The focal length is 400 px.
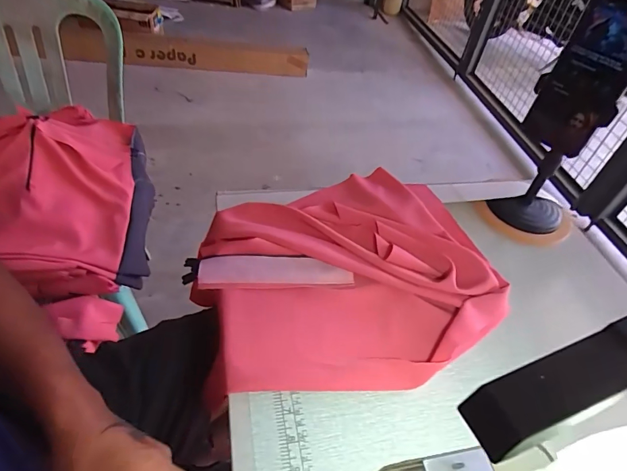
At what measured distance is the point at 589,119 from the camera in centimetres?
47.7

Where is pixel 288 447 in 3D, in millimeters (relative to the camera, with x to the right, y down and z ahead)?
(-22, 189, 355)

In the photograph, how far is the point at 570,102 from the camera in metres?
0.486

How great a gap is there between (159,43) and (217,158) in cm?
103.4

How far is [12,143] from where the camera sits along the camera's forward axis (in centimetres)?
78.4

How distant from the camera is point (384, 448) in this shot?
0.365 m

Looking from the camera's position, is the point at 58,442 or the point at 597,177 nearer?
the point at 58,442

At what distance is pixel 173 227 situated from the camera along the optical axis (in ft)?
4.953

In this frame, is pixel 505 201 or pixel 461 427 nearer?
pixel 461 427

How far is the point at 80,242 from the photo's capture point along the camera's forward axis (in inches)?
30.14

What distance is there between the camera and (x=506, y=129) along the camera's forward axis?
2163mm

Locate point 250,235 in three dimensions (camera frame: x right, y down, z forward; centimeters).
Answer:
(-7.9, 0.0, 50.1)

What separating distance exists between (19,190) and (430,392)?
0.796 meters

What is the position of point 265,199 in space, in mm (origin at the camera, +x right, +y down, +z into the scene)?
(-69, -52, 574)

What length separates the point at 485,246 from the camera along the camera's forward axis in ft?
2.000

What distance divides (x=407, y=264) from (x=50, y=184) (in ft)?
2.314

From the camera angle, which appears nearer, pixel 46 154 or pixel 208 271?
pixel 208 271

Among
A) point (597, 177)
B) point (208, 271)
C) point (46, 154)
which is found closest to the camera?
point (208, 271)

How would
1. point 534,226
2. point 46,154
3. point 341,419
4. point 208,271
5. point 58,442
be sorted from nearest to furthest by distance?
point 58,442
point 341,419
point 208,271
point 534,226
point 46,154

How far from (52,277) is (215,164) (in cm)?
104.7

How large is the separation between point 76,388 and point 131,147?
64.4 cm

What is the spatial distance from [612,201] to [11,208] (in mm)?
2029

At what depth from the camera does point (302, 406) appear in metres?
0.381
